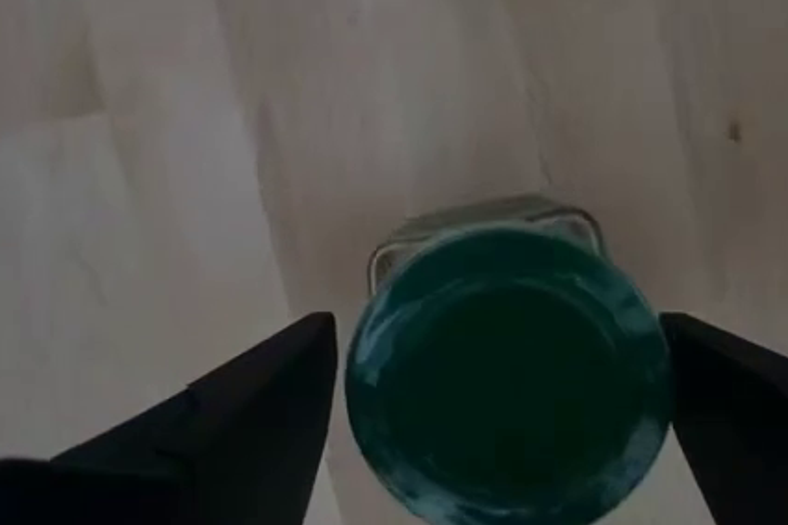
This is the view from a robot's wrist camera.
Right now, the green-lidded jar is 28 millimetres from the gripper tips.
